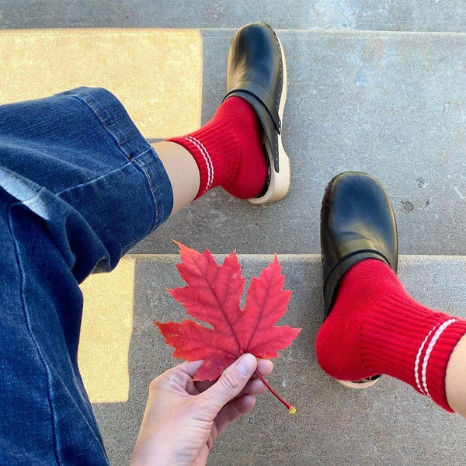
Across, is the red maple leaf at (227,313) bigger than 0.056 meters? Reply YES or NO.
YES.
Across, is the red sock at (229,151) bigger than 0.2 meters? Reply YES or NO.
NO.
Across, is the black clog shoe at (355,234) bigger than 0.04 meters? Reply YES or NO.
YES.
